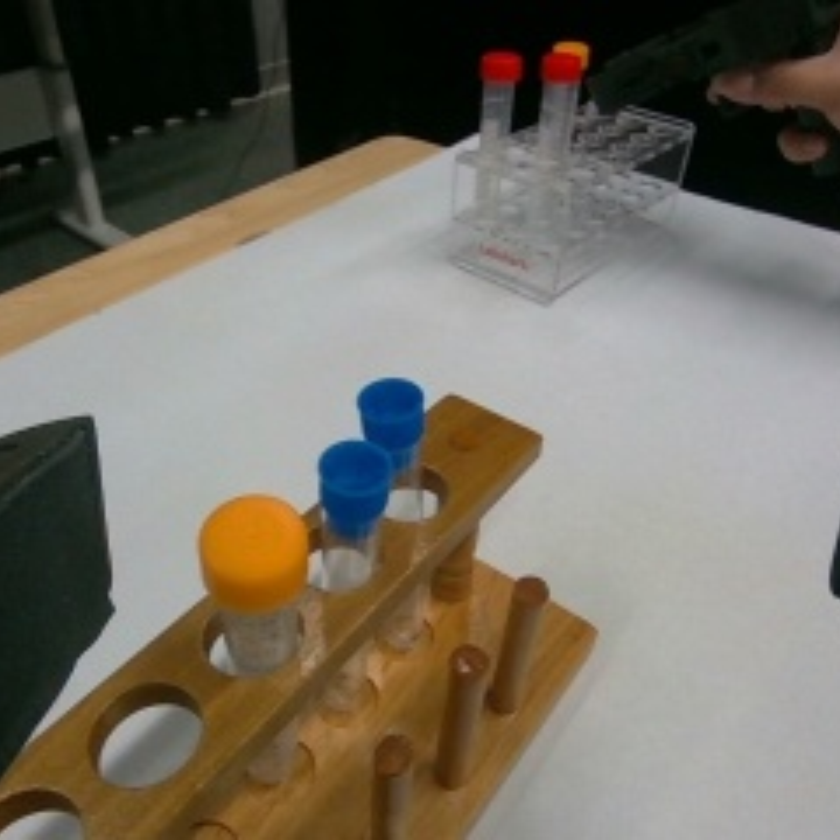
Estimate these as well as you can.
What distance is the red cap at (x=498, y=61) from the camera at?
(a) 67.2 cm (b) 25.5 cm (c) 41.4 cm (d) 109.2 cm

c

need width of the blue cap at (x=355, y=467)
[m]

0.015 m

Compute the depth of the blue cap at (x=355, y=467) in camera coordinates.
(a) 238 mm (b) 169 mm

b

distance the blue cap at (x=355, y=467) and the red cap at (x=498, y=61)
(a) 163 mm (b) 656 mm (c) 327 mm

c

